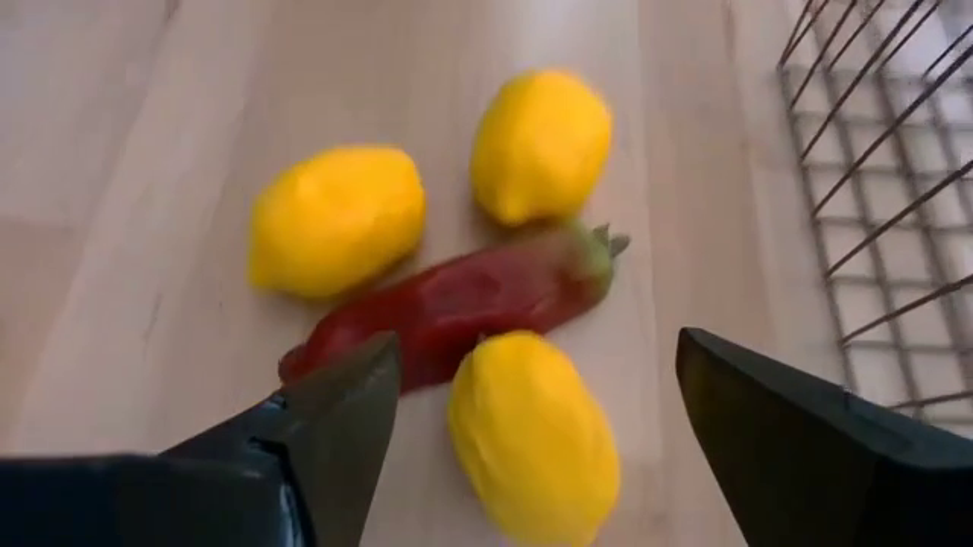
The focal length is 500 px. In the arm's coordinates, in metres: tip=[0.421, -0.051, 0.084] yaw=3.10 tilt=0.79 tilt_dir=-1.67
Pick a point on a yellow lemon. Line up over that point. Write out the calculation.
Yellow lemon: pixel (528, 424)
Spot straight below the gripper: (511, 394)
Offset right in the picture ≈ 0.004 m
Offset up in the picture ≈ -0.009 m
Picture right, in the arm's axes = (cos(yaw), sin(yaw)) = (cos(3.10), sin(3.10)) = (-0.999, 0.042)
Picture up, in the arm's axes = (-sin(yaw), cos(yaw)) = (-0.042, -0.999)
Move = offset right · picture right + offset up · picture up = 0.004 · (-0.999, 0.042) + (-0.009) · (-0.042, -0.999) = (-0.004, 0.009) m
Target = tip + move = (0.421, -0.051) + (-0.004, 0.009) = (0.417, -0.042) m
Distance to move = √((-0.004)² + 0.009²) = 0.010 m
Lined up to begin with (within 0.02 m)? 0.010 < 0.02, so yes
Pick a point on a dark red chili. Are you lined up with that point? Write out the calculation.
Dark red chili: pixel (525, 283)
Spot straight below the gripper: (511, 394)
Offset right in the picture ≈ 0.007 m
Offset up in the picture ≈ 0.042 m
Picture right, in the arm's axes = (cos(yaw), sin(yaw)) = (cos(3.10), sin(3.10)) = (-0.999, 0.042)
Picture up, in the arm's axes = (-sin(yaw), cos(yaw)) = (-0.042, -0.999)
Move = offset right · picture right + offset up · picture up = 0.007 · (-0.999, 0.042) + 0.042 · (-0.042, -0.999) = (-0.009, -0.042) m
Target = tip + move = (0.421, -0.051) + (-0.009, -0.042) = (0.412, -0.093) m
Distance to move = √((-0.009)² + (-0.042)²) = 0.043 m
Lined up (within 0.02 m)? 0.043 ≥ 0.02, so no
